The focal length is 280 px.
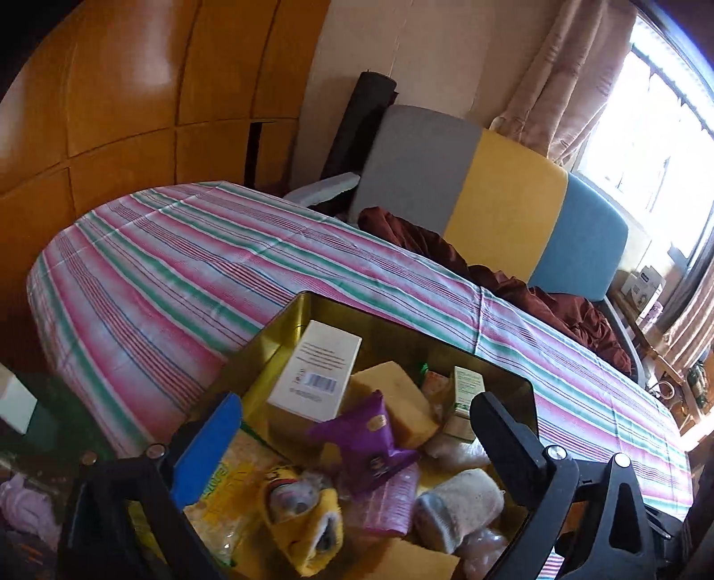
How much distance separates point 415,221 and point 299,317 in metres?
0.81

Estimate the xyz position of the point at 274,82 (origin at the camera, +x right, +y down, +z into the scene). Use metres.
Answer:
(-0.347, -0.996, 0.839)

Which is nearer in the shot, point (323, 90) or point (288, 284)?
point (288, 284)

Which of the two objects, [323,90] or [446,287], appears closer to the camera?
[446,287]

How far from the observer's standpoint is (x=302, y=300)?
28.1cm

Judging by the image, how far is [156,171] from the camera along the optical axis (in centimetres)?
61.0

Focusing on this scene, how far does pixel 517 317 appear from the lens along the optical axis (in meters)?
0.44

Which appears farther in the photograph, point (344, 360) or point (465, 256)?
point (465, 256)

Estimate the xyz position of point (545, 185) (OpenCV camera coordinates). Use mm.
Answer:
(696, -460, 740)

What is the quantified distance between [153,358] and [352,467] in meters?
0.23

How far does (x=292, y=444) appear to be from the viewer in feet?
0.68

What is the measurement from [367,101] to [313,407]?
118.1cm

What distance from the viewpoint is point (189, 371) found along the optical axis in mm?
234

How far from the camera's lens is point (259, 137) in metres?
0.94

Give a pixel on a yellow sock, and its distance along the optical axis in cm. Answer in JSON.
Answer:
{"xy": [301, 519], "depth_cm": 11.9}

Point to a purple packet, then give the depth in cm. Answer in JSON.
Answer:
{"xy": [371, 442], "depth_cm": 16.3}

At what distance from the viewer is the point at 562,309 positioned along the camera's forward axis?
0.56 meters

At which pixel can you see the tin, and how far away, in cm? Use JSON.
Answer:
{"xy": [308, 308], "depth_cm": 29.0}

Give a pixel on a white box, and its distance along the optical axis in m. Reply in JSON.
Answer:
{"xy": [317, 370], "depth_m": 0.210}

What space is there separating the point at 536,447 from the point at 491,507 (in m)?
0.15

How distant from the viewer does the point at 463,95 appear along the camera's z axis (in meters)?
0.84
